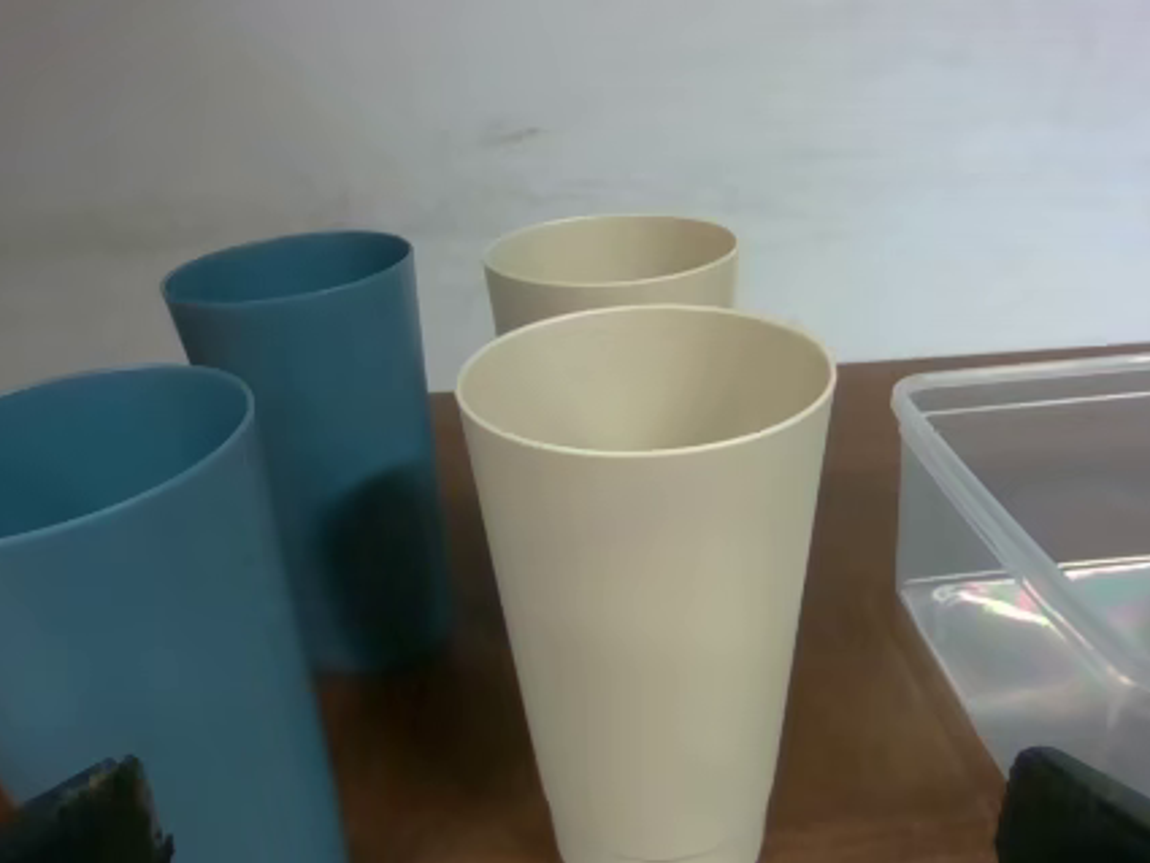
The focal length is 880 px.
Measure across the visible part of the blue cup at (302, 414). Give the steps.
True size ≈ 17.6 cm
Opposite edges: (284, 239), (330, 667)
Size in pixels = sqrt((330 - 284)^2 + (667 - 239)^2) = 430 px
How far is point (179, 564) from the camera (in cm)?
18.1
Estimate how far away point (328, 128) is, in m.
0.542
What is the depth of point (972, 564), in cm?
30.3
